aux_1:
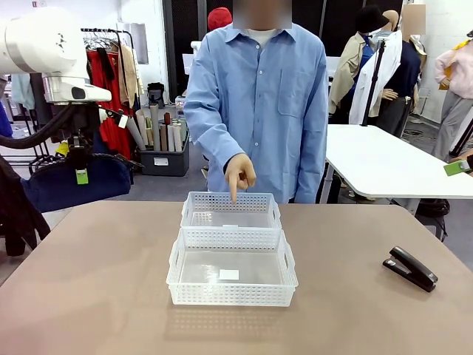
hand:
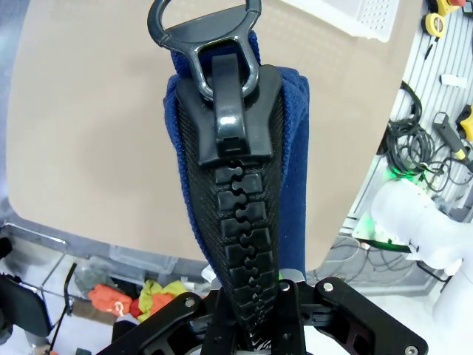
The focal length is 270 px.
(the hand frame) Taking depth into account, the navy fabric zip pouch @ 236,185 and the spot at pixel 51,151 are 378 millimetres apart.
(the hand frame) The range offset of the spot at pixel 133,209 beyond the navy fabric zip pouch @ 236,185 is 315 millimetres.
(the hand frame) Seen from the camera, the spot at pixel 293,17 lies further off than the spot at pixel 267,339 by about 224 millimetres.
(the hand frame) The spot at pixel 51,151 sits 327 millimetres from the camera.
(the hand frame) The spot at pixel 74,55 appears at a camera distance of 283 millimetres.
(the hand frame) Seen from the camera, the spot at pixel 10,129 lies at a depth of 297 millimetres.
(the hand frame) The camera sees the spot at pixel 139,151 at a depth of 354 millimetres.
